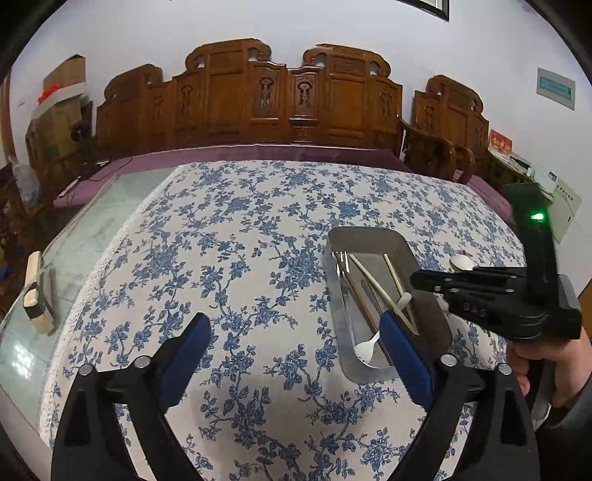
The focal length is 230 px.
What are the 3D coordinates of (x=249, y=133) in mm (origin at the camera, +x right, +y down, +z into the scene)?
(-262, -672, 1151)

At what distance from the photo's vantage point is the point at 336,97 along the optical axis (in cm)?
107.1

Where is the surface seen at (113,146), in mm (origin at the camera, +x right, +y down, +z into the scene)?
(-1281, -741, 1089)

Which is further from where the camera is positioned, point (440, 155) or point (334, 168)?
point (440, 155)

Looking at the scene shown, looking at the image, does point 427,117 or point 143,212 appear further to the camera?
point 427,117

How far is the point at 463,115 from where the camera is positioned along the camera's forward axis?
1.041 meters

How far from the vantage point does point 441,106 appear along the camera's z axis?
3.392 feet

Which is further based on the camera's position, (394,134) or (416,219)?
(394,134)

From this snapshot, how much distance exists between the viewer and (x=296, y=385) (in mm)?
210

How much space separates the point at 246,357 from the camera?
0.230 m

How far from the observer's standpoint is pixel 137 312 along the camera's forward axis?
253 mm

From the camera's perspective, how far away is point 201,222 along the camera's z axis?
1.345ft

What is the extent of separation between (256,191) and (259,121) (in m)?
0.869

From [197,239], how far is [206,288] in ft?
0.367

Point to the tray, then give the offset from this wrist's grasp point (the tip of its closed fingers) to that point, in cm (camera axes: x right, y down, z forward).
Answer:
(330,260), offset (4.7, -2.3, 16.6)

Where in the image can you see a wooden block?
[36, 296]

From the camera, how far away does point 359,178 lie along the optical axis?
597 mm

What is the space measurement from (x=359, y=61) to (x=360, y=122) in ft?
1.334

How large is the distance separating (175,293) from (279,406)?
0.670 ft
